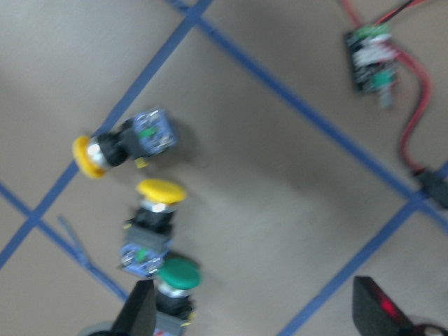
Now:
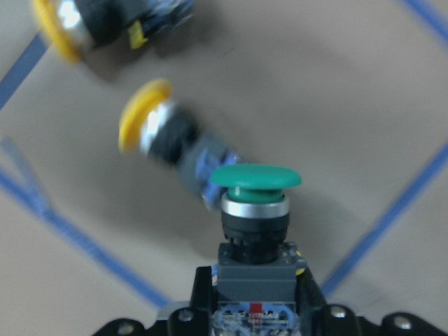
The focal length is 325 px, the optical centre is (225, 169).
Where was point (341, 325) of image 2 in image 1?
on the gripper
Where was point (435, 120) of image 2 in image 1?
out of view
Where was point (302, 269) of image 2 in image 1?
on the gripper
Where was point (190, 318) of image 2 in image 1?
on the gripper
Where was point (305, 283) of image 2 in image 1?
on the gripper
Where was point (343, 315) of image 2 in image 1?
on the gripper
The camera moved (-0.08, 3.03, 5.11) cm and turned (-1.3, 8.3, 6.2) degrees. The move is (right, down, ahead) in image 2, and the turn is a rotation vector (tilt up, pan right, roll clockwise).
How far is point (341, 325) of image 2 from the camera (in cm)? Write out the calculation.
Same point in image 1: it moves with the camera, so can't triangulate
Estimated depth ≈ 10.4 cm
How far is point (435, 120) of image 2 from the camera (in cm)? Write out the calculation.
Same point in image 1: out of view, so can't triangulate
Estimated depth ≈ 24.4 cm
